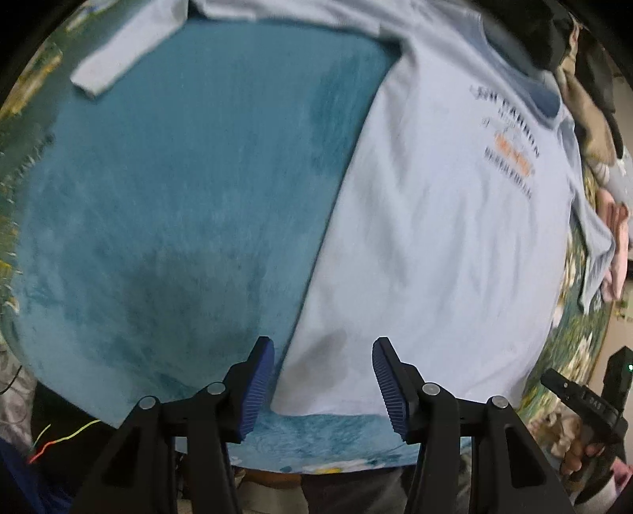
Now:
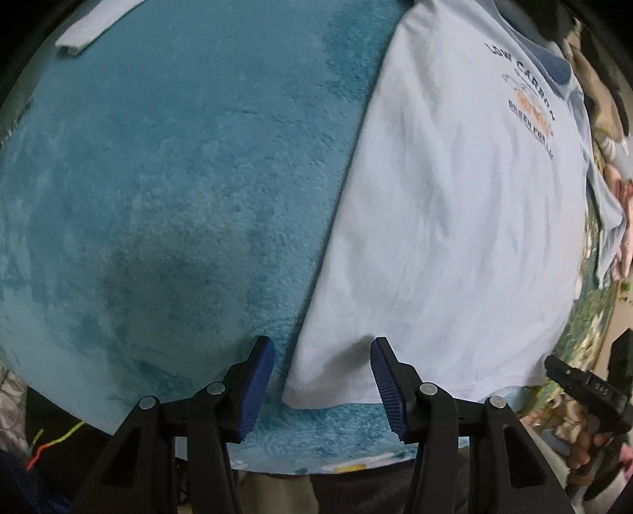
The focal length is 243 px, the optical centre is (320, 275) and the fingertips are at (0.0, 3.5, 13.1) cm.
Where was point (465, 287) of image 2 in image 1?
[424, 325]
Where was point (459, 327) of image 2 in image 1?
[419, 359]
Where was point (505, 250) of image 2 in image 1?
[465, 292]
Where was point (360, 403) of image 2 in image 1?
[332, 414]
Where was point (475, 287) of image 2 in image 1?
[435, 325]
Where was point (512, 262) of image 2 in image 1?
[474, 301]
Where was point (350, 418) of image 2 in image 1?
[324, 426]
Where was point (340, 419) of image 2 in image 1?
[317, 426]
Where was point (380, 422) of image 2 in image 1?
[352, 431]
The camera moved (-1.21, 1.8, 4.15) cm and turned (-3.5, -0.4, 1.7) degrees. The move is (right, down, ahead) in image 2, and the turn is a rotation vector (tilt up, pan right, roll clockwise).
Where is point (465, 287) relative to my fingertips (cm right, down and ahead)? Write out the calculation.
Same point in image 1: (424, 325)
Lens distortion: too large to triangulate
Depth ≈ 13.6 cm
Right of the camera ≈ 9.3 cm
Down from the camera ≈ 0.8 cm
From the fingertips = (right, down, depth) − fingertips = (9.3, 0.8, 13.6) − (0.0, 3.5, 13.1) = (9.3, -2.7, 0.5) cm
Between the fingers? no
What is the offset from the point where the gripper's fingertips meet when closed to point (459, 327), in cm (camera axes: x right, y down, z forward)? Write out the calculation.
Same point in image 1: (419, 359)
Lens distortion: too large to triangulate
Depth ≈ 14.1 cm
Right of the camera ≈ 9.3 cm
Down from the camera ≈ 3.5 cm
From the fingertips = (right, down, depth) − fingertips = (9.3, 3.5, 14.1) − (0.0, 3.5, 13.1) = (9.3, 0.0, 1.0) cm
Between the fingers? no
